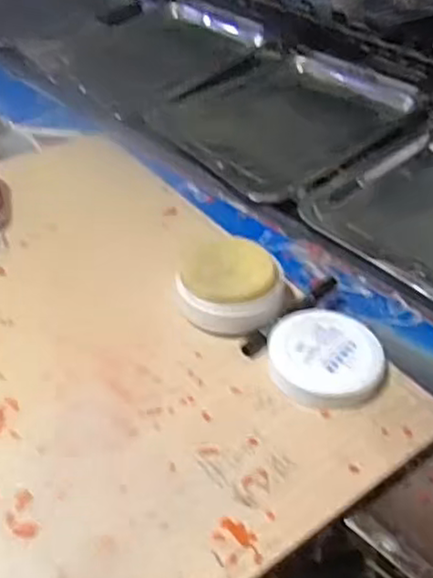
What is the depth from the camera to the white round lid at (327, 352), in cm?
62.2
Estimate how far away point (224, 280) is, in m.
0.65
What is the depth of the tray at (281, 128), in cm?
102.0
